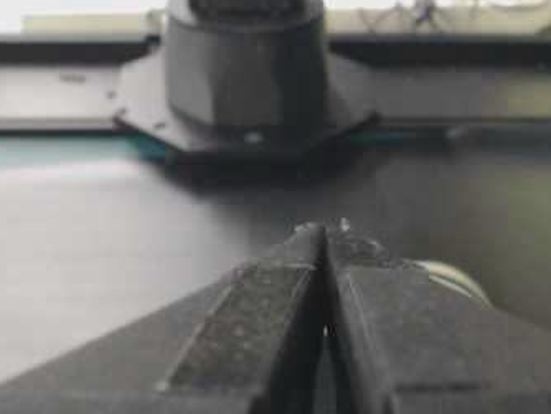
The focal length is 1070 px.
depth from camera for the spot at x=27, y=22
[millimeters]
1268 millimeters
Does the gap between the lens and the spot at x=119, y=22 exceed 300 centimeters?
no
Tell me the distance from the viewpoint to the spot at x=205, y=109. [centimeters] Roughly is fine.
83 centimeters
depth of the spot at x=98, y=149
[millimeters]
859 millimeters
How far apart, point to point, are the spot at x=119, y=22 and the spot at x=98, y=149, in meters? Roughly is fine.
0.44 meters
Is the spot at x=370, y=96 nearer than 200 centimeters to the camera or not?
yes
